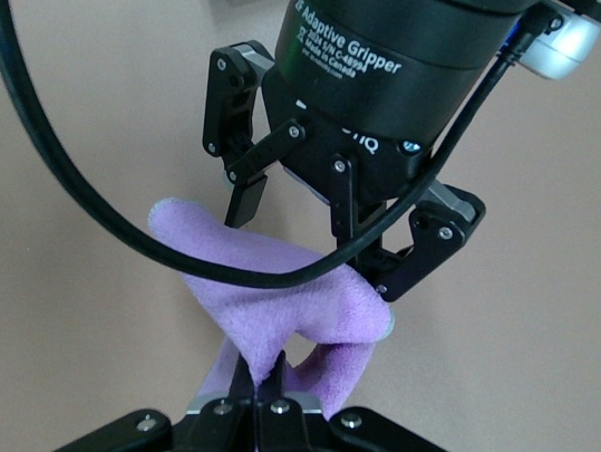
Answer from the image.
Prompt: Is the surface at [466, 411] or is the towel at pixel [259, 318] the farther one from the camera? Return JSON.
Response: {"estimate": "surface at [466, 411]"}

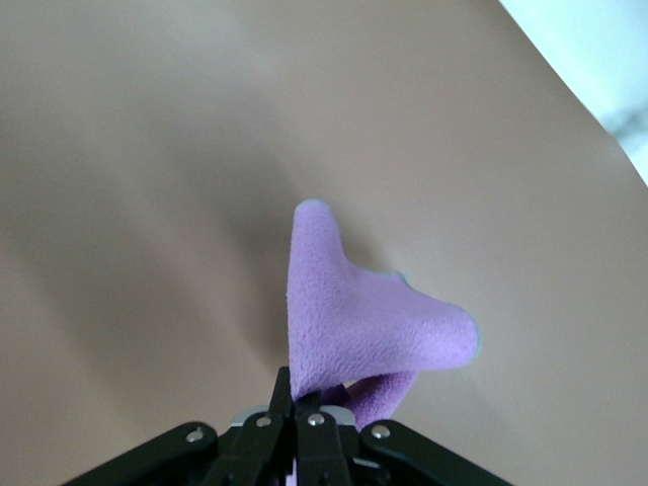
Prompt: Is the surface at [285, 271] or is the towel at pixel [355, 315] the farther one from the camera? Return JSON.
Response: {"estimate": "surface at [285, 271]"}

